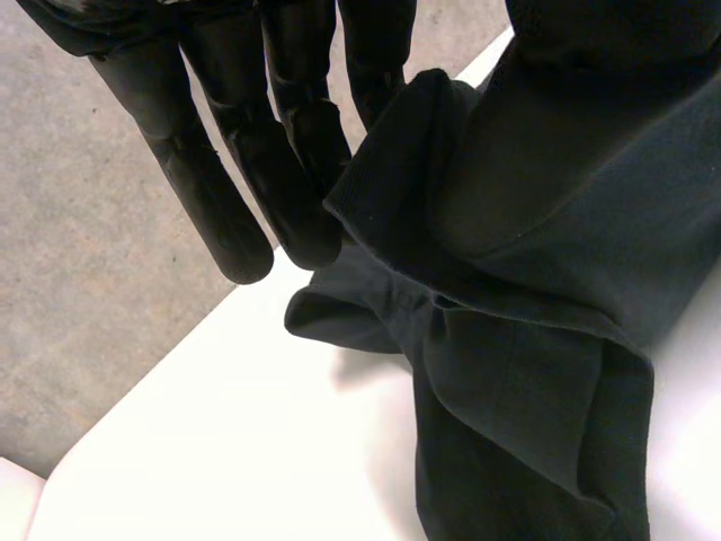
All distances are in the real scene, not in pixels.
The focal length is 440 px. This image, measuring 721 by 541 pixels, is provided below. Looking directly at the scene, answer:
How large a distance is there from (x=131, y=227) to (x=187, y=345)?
194 mm

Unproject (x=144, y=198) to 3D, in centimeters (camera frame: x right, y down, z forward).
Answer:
(-31.9, -11.1, 64.7)

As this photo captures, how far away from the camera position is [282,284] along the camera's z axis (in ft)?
1.99

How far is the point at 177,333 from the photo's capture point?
0.70 metres

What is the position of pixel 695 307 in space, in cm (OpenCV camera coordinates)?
(15.2, 1.5, 19.9)

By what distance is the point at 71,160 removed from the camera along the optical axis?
0.60 m

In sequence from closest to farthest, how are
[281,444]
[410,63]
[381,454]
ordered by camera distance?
[381,454]
[281,444]
[410,63]

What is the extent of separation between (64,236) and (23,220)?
0.05m

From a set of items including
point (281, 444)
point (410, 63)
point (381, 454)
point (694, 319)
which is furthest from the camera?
point (410, 63)

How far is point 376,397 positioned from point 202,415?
242 mm

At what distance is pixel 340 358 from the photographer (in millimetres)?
376

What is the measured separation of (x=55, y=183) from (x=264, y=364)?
405 mm

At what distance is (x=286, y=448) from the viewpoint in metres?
0.33

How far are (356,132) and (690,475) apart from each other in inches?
27.91

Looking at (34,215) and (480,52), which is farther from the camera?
(480,52)

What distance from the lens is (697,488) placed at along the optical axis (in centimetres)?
15.3

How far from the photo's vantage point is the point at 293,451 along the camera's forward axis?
1.072ft

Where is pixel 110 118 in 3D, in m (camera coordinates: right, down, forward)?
(-0.349, -0.216, 0.610)

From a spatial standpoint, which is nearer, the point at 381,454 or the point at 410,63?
the point at 381,454

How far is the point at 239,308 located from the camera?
63.8cm

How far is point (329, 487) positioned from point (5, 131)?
2.001 ft

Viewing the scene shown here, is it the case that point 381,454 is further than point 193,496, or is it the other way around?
point 193,496

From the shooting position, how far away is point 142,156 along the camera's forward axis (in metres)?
0.64
